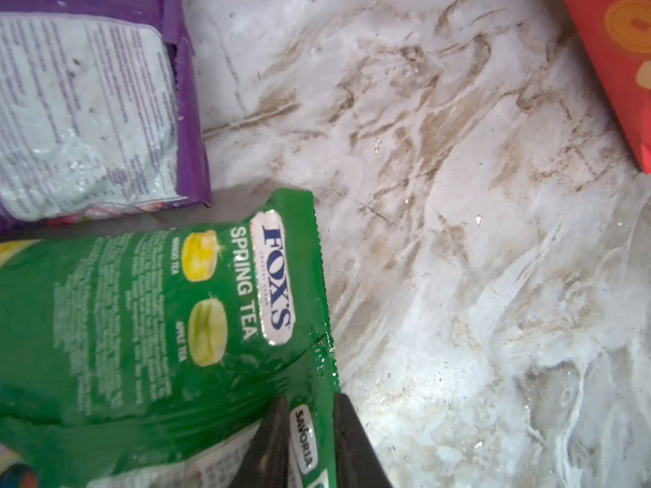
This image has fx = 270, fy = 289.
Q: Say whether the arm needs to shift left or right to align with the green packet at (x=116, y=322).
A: Left, as far as I can tell.
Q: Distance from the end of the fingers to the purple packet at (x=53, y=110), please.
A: The purple packet at (x=53, y=110) is 12.2 cm away.
